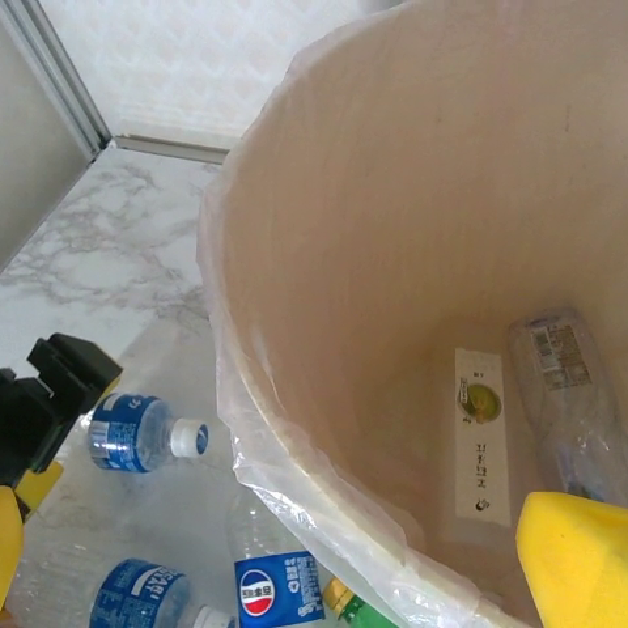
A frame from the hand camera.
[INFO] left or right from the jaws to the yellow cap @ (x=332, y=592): right
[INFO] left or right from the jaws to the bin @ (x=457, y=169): right
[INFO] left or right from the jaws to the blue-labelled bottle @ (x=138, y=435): left
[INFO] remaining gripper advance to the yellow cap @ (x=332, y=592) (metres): 0.159
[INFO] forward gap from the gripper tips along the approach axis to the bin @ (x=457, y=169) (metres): 0.223
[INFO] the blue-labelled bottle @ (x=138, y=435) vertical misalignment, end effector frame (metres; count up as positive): -0.180
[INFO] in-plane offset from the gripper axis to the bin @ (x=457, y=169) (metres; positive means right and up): [0.102, 0.028]
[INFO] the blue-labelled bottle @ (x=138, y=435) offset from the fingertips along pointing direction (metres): 0.259
